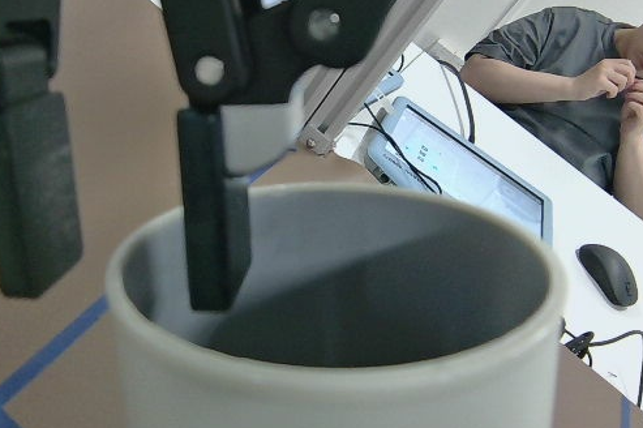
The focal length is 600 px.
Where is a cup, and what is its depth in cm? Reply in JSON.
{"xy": [390, 325], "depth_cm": 15.3}
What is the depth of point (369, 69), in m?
0.55
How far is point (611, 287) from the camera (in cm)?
90.1
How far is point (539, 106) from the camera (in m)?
1.37
